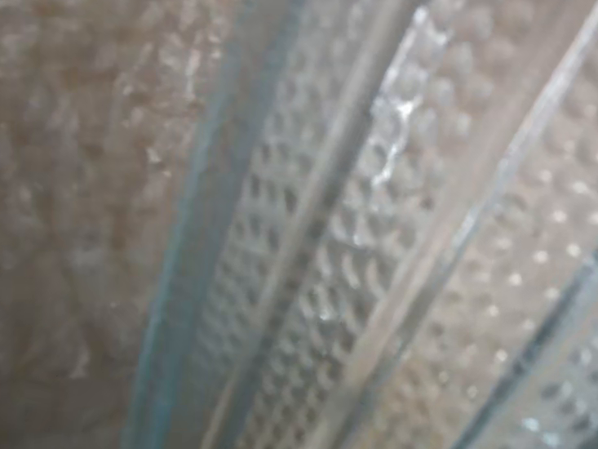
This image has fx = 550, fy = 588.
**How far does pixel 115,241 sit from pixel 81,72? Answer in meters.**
Somewhere around 0.028 m.

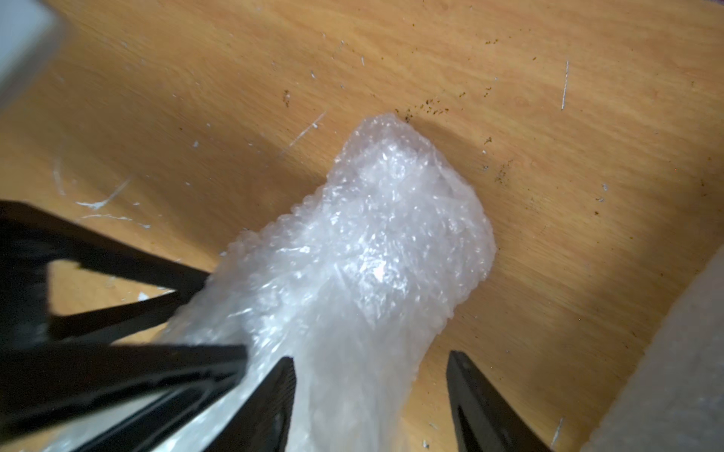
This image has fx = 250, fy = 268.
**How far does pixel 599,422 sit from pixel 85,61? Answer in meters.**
Somewhere around 0.550 m.

